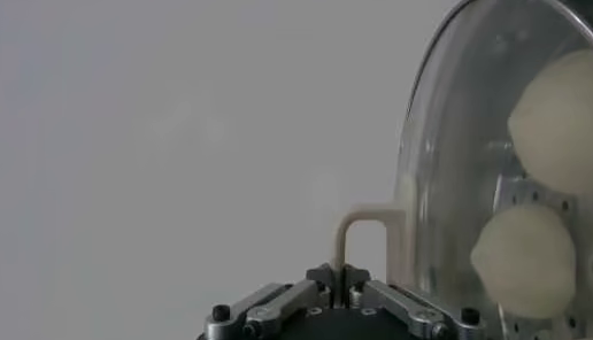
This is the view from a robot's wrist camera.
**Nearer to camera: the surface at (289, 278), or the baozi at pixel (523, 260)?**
the baozi at pixel (523, 260)

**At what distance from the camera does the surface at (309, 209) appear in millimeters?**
roughly 511mm

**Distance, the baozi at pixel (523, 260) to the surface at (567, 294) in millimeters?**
roughly 30mm

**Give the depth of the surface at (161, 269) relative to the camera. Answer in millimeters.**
roughly 530mm

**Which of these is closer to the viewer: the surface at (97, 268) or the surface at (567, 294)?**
the surface at (567, 294)

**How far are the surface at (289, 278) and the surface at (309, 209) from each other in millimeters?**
roughly 97mm

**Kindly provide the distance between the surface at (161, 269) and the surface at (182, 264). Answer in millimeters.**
roughly 31mm

